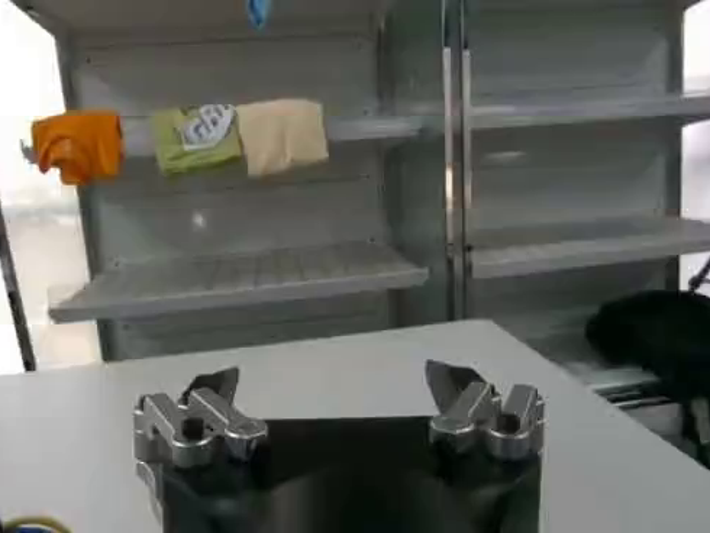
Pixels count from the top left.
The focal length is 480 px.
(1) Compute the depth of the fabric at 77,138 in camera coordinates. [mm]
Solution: About 1030 mm.
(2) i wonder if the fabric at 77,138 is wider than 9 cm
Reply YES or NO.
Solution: YES.
